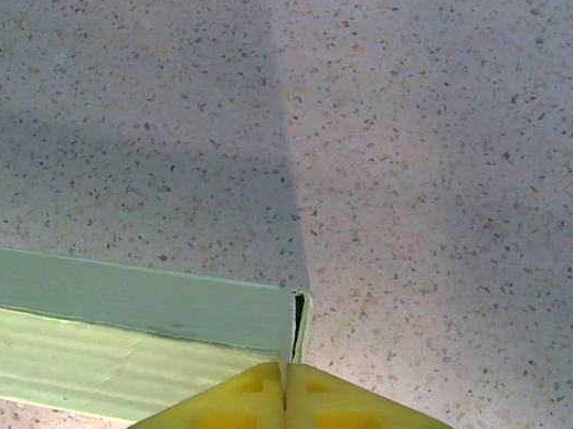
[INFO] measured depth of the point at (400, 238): 21.4 cm
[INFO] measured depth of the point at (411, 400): 19.6 cm
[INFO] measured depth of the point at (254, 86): 23.9 cm
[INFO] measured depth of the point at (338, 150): 22.7 cm
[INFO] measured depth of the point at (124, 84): 24.6 cm
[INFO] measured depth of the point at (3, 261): 11.6 cm
